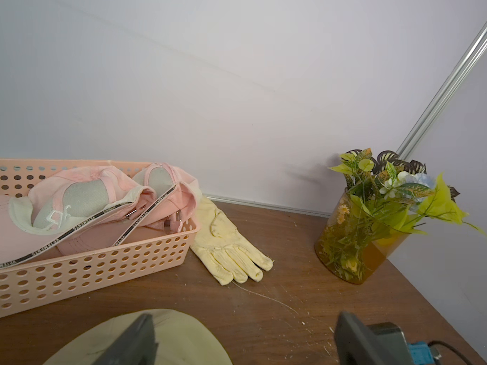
- TCP to the pale yellow glove along tool axis: 0.31 m
- the pale yellow glove offset left or right: 0.04 m to the left
